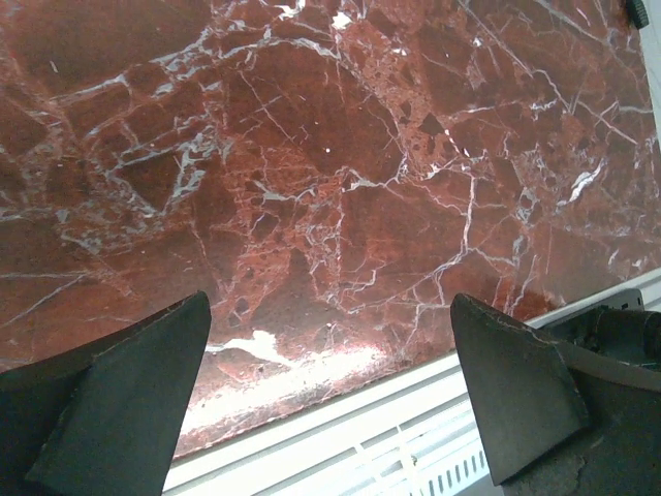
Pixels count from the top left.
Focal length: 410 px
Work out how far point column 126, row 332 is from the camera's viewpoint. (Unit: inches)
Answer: The depth is 4.1 in.
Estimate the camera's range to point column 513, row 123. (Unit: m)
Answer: Around 0.457 m.
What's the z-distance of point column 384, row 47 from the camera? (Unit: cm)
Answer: Approximately 38.3 cm.
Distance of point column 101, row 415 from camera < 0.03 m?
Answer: no
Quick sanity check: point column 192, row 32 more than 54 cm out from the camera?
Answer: no
